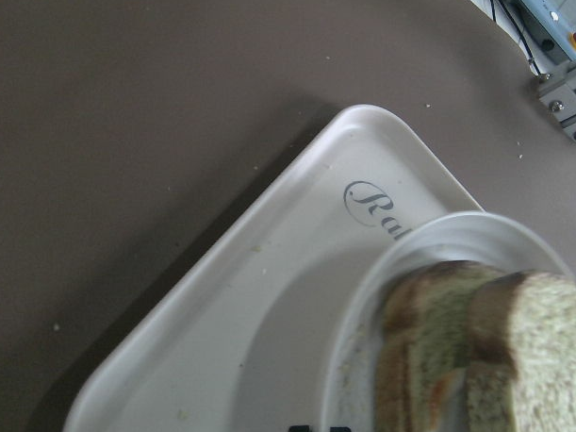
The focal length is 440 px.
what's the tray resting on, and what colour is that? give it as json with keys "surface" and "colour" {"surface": "tabletop", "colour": "brownish grey"}
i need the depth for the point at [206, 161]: 0.190 metres
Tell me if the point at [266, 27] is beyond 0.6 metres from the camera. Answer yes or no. No
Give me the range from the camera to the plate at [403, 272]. 0.203 metres
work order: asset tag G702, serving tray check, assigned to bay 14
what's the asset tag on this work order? it's G702
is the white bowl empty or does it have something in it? it has pieces of bread in it.
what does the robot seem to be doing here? it seems to be handling a white bowl of bread on or over a tray.
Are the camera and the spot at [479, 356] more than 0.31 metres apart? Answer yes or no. No
